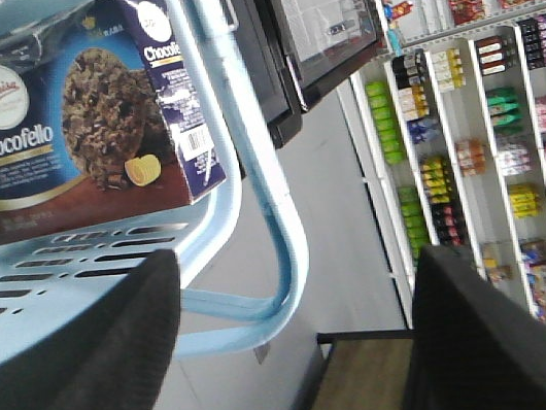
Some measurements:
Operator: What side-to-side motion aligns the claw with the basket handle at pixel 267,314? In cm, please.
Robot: Left 1.2 cm.
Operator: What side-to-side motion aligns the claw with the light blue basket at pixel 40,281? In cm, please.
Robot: Left 14.8 cm.
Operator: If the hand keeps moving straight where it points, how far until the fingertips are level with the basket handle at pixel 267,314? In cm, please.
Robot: 6.1 cm.
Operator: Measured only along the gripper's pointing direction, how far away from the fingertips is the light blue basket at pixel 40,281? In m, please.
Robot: 0.149 m.
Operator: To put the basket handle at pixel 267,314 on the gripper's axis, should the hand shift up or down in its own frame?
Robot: Down.
